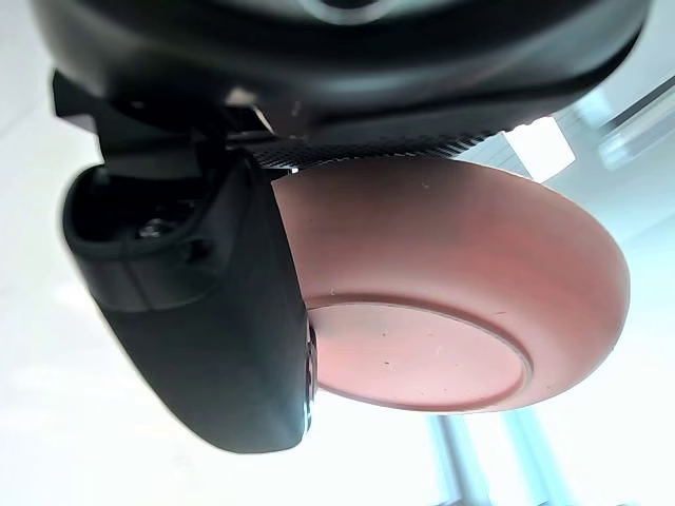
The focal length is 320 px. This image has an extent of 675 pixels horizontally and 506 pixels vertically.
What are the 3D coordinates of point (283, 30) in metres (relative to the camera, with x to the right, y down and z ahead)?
(-0.008, -0.030, 0.042)

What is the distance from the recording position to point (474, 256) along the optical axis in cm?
9.4

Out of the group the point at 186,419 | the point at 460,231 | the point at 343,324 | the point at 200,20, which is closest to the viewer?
the point at 200,20

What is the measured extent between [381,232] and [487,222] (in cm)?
3.2

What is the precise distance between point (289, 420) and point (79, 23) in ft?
0.29

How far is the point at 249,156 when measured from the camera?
0.06m

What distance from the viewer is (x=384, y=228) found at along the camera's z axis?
0.10m

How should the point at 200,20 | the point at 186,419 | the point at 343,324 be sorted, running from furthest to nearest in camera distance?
the point at 343,324 → the point at 186,419 → the point at 200,20

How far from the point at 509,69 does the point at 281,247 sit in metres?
0.05

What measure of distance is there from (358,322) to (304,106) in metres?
0.09

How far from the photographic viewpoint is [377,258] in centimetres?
9.6

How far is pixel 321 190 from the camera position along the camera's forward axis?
0.10 metres

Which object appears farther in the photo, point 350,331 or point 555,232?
point 350,331

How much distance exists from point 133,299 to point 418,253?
0.233 ft

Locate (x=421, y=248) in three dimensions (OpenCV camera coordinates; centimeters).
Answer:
(2.3, -0.2, 9.4)

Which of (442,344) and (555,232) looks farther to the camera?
(442,344)

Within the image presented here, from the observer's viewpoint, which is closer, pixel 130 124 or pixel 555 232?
pixel 130 124

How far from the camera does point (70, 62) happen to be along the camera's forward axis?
0.04 metres

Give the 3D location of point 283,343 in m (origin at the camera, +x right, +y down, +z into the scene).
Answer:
(-0.014, 0.020, 0.074)

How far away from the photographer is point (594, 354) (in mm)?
114

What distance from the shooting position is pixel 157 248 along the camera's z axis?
0.147ft

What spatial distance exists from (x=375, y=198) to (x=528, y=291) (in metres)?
0.06

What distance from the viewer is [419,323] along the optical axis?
12.3 centimetres
